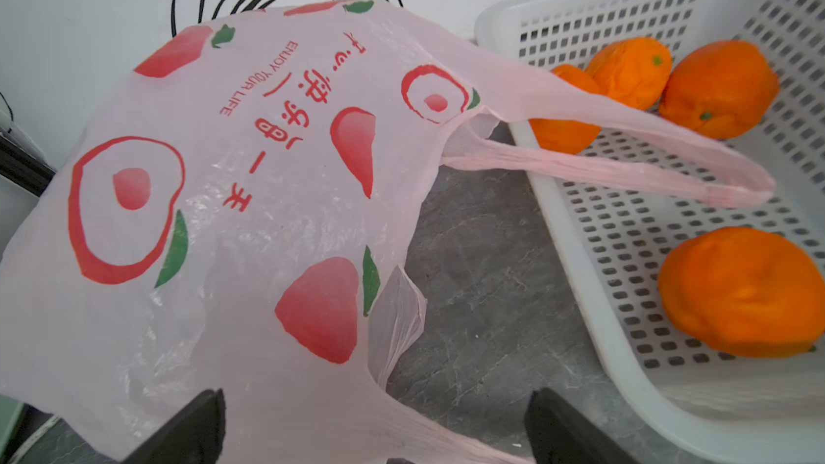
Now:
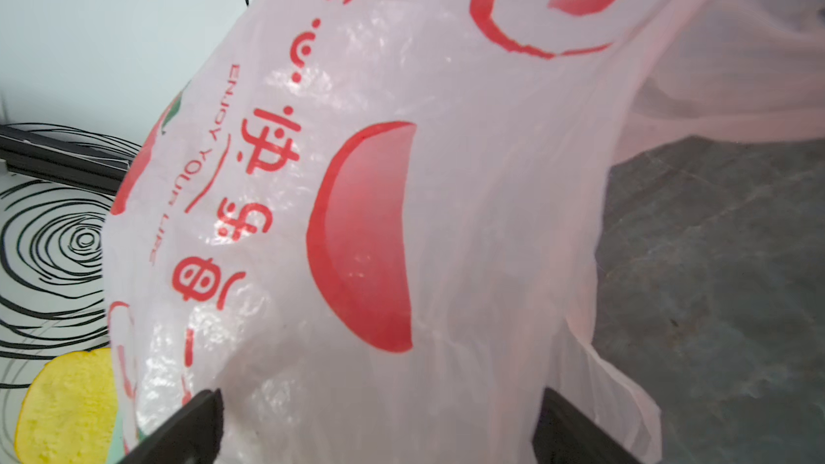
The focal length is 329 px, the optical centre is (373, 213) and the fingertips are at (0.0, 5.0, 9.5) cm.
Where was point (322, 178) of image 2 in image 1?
[335, 116]
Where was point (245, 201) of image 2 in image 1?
[300, 107]
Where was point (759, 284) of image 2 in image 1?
[457, 258]
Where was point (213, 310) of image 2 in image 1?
[283, 147]
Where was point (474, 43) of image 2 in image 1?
[395, 95]
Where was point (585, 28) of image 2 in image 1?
[433, 114]
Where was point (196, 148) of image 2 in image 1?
[260, 69]
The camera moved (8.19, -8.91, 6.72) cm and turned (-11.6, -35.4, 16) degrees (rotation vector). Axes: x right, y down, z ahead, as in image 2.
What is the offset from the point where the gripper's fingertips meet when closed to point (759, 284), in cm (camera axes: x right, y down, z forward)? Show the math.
Match in image 1: (457, 258)
Lens distortion: small
With the camera's turn undone = (457, 258) rotated by (11.6, 35.4, -16) degrees = (763, 118)
Shift in y = 118 − 284 = -166 px
Pixels from centre = 118 − 213 = -95 px
Depth = (focal length × move down − pixels from centre × move ahead) / shift = (329 × (-8.91) − (-95) × 6.72) / (-166) = (-2931.39 − (-638.4)) / (-166) = -2292.99 / (-166) = 13.8 cm
Right of the camera ≈ 16.2 cm
Down from the camera ≈ 2.8 cm
From the fingertips = (right, down, depth) − fingertips = (16.2, 2.8, 13.8) − (0.0, 5.0, 9.5) = (16.2, -2.2, 4.3) cm
Is that point where the fingertips would close? no
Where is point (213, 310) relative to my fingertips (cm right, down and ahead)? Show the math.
Match in image 1: (283, 147)
Lens distortion: small
With the camera's turn undone = (283, 147) rotated by (11.6, 35.4, -16) degrees = (465, 71)
Shift in x = 465 − 213 = 252 px
Pixels from centre = 465 − 373 = 92 px
Depth = (focal length × move right − pixels from centre × move ahead) / shift = (329 × 8.19 − 92 × 6.72) / 252 = (2694.51 − 618.24) / 252 = 2076.27 / 252 = 8.2 cm
Right of the camera = (x − centre x) × depth / focal length = (213 − 373) × 8.2 / 329 = -4.0 cm
Down from the camera = (y − centre y) × depth / focal length = (310 − 213) × 8.2 / 329 = 2.4 cm
From the fingertips = (right, down, depth) − fingertips = (-4.0, 2.4, 8.2) − (0.0, 5.0, 9.5) = (-4.0, -2.6, -1.3) cm
Is that point where the fingertips would close? no
